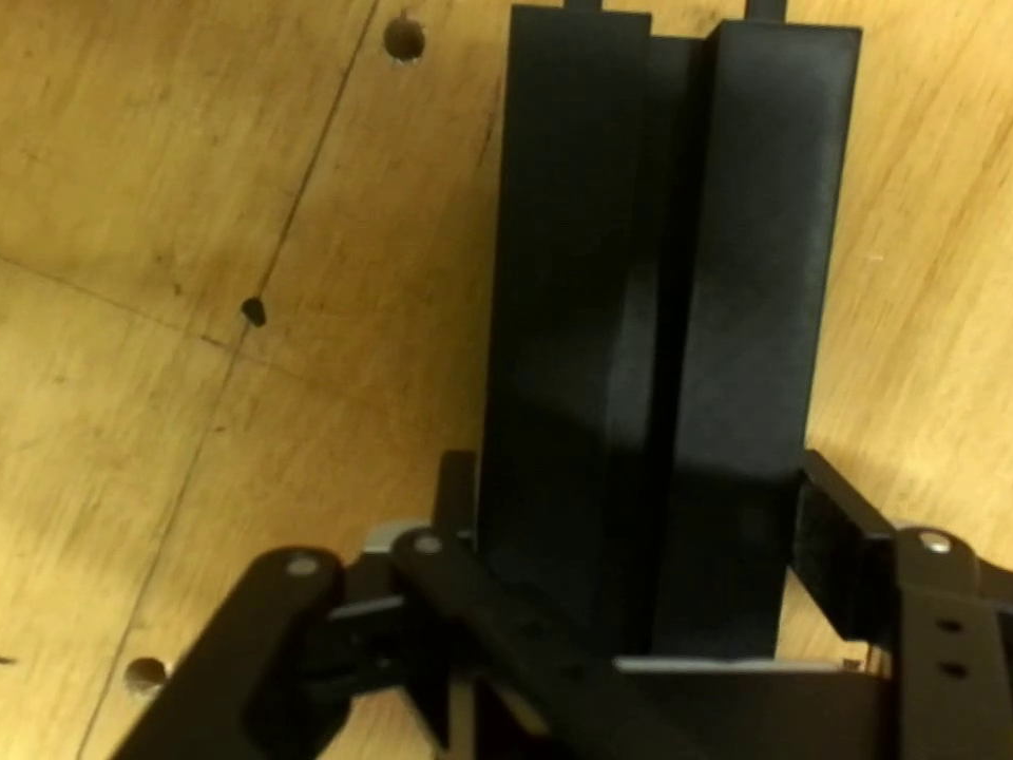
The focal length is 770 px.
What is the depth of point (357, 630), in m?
0.113
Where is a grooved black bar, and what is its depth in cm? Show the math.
Position in the image: (782, 82)
Opposite edges: (687, 334), (815, 346)
Apparent size = √((815 − 687)² + (346 − 334)²) = 129 px
True size ≈ 2.5 cm
Depth = focal length × true size / apparent size = 770 × 2.5 / 129 = 14.9 cm
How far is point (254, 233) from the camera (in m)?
0.177
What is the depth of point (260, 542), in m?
0.182
